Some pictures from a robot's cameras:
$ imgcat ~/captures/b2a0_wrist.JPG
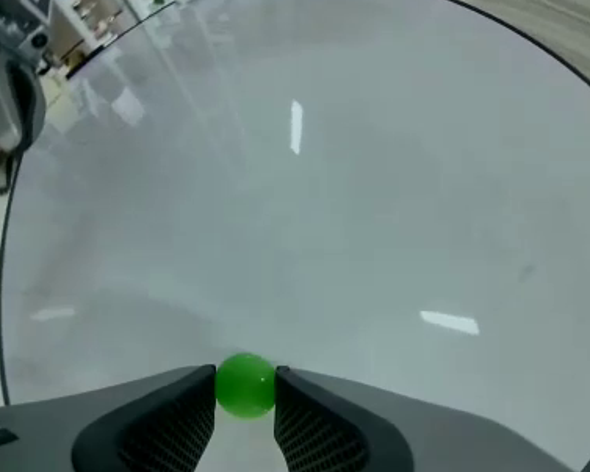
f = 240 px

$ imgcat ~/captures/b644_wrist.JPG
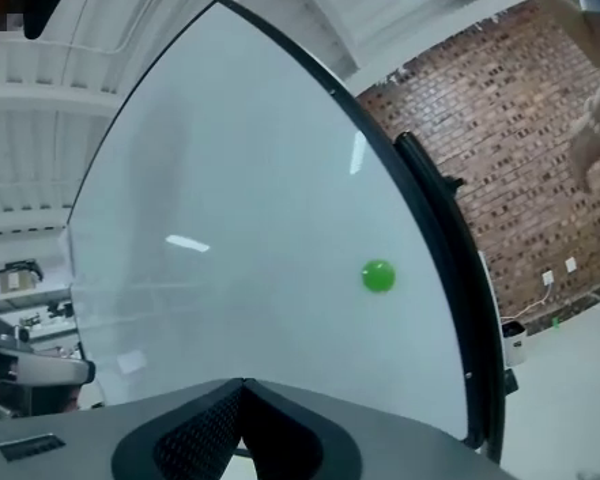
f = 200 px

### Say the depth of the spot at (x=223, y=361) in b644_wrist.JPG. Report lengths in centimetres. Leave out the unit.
25.2

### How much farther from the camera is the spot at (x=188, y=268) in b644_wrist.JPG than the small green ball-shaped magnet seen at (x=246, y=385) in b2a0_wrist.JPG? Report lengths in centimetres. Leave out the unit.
19.2

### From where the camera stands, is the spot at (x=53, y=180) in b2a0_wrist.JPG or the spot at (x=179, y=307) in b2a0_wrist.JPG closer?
spot at (x=179, y=307) in b2a0_wrist.JPG

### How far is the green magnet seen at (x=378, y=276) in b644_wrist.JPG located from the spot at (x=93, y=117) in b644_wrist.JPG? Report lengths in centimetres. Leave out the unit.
230.7

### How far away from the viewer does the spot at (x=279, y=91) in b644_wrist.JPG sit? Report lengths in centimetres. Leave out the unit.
24.4

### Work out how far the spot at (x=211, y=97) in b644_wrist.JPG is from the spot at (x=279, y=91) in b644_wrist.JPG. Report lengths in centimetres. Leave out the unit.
13.3

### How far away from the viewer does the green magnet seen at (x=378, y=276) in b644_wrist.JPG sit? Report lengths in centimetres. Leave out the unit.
19.4

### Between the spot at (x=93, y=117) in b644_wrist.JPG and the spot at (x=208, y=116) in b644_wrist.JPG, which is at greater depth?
spot at (x=93, y=117) in b644_wrist.JPG

